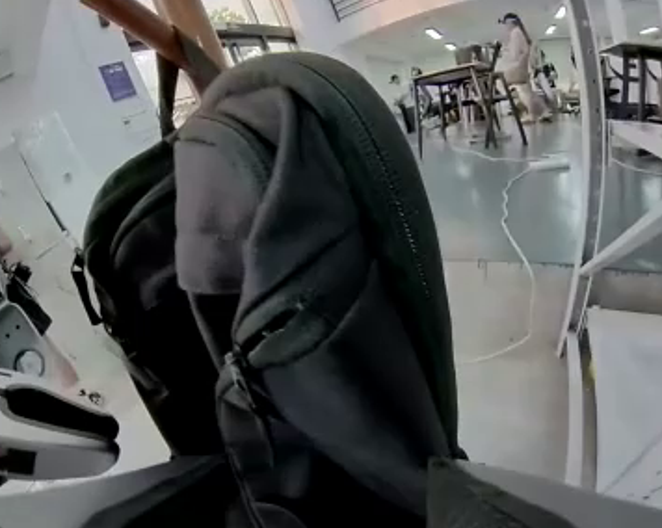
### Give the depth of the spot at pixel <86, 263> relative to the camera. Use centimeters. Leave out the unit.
16.0

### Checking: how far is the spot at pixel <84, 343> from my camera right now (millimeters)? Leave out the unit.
1744

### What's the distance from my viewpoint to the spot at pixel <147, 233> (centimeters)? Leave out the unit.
16.0

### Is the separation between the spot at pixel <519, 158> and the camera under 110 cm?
No.

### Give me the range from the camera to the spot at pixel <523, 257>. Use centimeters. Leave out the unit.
74.2

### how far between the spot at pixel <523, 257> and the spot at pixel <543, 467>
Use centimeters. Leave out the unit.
57.6

